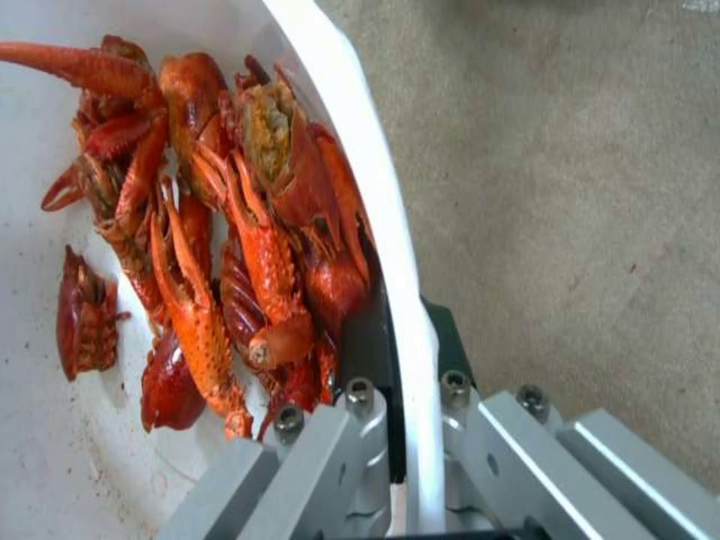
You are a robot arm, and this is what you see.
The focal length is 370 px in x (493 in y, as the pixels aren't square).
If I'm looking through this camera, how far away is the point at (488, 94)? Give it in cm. 69.5 centimetres
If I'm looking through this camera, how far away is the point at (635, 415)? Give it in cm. 65.7 centimetres
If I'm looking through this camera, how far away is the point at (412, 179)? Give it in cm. 77.9 centimetres
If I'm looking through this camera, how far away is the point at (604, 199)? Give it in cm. 62.0 centimetres
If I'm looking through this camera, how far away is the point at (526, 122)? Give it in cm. 66.9 centimetres
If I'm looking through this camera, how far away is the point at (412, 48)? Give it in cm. 75.1 centimetres
